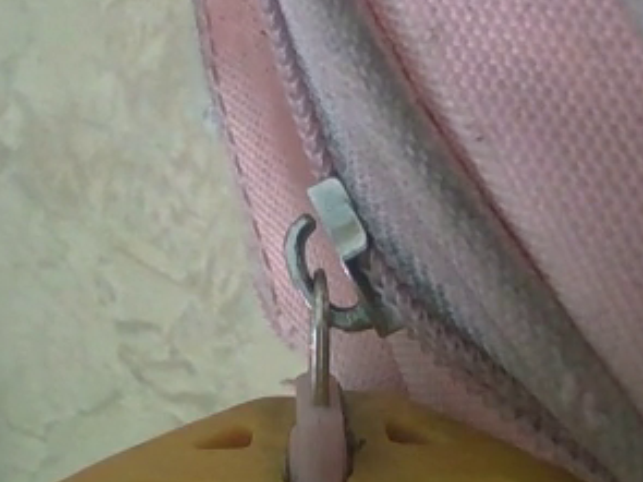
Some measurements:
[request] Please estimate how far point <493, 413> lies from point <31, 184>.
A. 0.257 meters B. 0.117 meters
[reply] A
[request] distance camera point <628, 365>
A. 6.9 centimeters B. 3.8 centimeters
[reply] A
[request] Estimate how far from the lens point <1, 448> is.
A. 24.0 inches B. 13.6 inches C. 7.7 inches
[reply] B
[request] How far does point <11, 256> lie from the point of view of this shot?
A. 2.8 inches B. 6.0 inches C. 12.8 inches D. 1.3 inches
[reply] C
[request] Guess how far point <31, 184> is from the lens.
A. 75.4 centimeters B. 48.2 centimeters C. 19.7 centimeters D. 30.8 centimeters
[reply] D
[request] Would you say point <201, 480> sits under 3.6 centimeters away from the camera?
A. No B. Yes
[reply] A
